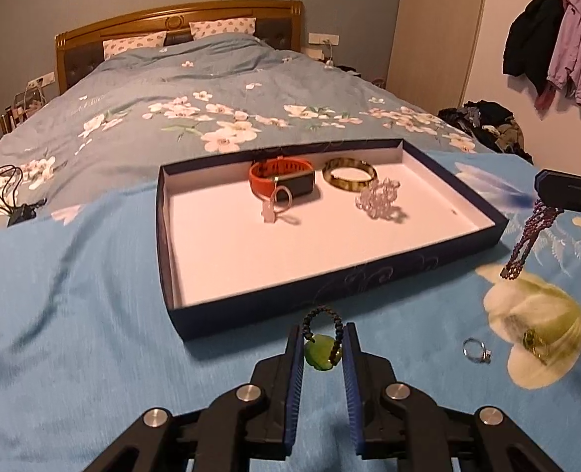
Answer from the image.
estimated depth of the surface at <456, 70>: 1.67 m.
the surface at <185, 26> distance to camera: 1.63 m.
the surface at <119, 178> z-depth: 0.44 m.
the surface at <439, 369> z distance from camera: 0.16 m.
